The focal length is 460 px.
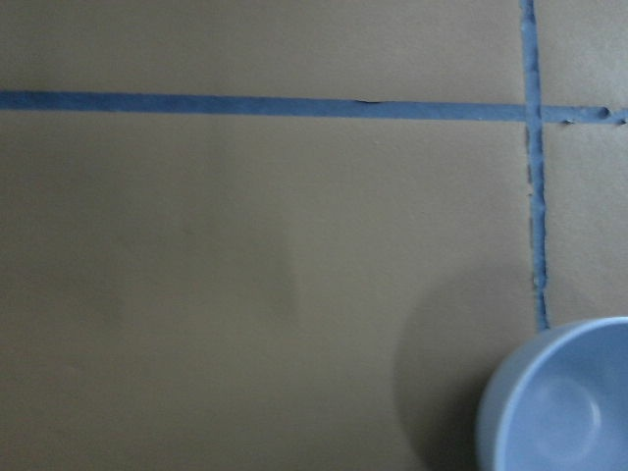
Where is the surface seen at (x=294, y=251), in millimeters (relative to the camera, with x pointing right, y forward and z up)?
(-11, 248, -7)

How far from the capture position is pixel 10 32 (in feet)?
0.775

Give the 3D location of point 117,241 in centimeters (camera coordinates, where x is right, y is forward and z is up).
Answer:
(-10.2, 23.7, -0.2)

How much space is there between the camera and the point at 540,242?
10.47 inches

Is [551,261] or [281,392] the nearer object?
[281,392]

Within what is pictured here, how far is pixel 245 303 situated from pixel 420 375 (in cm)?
10.5

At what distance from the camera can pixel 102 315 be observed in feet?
0.770

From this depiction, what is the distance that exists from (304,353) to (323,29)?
0.180m

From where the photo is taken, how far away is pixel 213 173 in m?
0.244

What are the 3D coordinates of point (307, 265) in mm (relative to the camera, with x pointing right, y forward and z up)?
(-4, 249, -15)

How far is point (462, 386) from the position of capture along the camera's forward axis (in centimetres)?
25.7

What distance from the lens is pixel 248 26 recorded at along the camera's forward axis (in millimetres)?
251

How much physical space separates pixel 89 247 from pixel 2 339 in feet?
0.204

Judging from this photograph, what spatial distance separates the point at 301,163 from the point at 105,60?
0.384 feet

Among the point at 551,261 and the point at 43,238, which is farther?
the point at 551,261

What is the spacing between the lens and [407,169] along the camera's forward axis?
257mm

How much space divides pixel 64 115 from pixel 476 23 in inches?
9.24

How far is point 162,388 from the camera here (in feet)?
0.777

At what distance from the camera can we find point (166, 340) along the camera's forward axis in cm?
23.8

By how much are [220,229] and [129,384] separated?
0.092m
